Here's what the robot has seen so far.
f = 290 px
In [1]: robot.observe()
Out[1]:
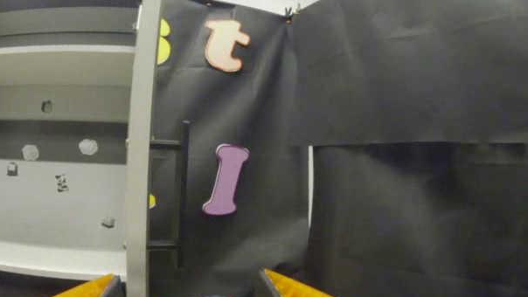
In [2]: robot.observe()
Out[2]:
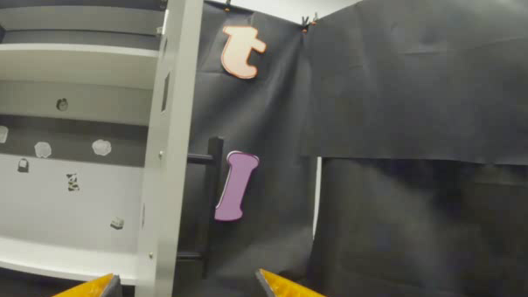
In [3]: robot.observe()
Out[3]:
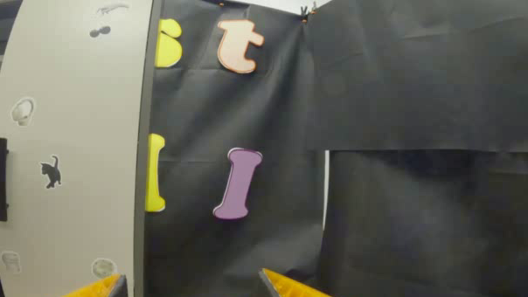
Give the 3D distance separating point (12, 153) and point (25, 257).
217 mm.
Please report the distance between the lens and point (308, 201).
1124 mm.
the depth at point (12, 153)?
318 mm.
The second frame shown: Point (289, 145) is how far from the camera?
1178 mm.
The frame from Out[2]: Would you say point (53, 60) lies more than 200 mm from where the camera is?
Yes.
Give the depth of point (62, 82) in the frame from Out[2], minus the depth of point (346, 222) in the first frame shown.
-371 mm.
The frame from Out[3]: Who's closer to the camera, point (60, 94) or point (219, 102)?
Point (60, 94).
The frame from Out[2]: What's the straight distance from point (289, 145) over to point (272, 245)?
475 mm.
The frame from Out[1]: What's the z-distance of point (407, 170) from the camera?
751 mm.
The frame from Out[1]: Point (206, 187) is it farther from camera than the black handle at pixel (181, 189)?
Yes.
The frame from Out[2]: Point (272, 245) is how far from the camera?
1116 mm.
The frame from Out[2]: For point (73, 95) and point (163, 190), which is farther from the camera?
Point (73, 95).
